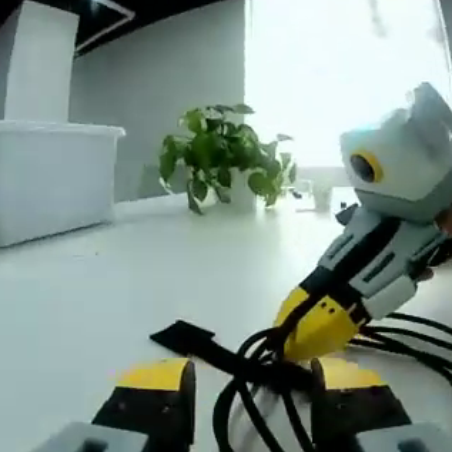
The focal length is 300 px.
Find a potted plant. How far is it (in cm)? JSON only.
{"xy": [220, 151], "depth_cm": 82.4}
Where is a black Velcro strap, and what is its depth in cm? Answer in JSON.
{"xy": [184, 338], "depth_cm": 21.7}
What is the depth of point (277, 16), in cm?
237.3
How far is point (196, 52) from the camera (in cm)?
270.2
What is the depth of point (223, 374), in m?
0.178
